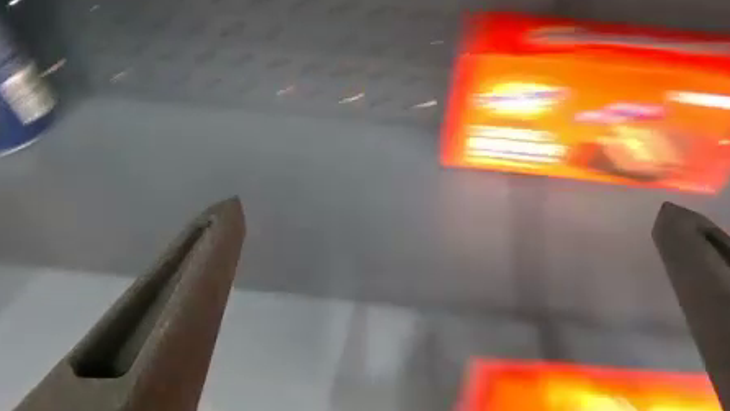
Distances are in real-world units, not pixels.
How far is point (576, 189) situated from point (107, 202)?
0.343 meters

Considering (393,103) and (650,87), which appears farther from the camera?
(393,103)

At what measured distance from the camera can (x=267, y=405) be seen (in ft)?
0.989

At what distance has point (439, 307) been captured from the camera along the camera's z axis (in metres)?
0.338

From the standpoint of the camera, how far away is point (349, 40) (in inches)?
15.85

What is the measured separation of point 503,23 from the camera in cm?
36.4

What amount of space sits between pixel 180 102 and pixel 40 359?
0.728ft

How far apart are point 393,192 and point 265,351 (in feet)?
0.480

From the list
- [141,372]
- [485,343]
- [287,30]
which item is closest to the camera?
[141,372]

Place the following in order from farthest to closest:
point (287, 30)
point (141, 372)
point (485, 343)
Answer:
point (287, 30), point (485, 343), point (141, 372)

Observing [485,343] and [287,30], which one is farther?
[287,30]

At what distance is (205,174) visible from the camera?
408 mm

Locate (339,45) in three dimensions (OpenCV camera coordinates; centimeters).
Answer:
(-1.8, -11.9, 40.7)

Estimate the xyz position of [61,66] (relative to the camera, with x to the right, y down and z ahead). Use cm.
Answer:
(-23.6, -10.8, 44.7)

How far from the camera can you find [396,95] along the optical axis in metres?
0.430

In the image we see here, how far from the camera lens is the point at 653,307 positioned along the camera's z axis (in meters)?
0.335

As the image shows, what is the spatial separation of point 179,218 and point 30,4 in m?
0.186

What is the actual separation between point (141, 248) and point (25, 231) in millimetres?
81

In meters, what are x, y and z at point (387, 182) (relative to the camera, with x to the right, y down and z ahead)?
(0.017, -0.017, 0.402)

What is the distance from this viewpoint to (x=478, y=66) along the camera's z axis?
0.345m

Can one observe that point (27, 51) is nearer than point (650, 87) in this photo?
No

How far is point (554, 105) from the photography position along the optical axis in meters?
0.356

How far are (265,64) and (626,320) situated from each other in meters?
0.319
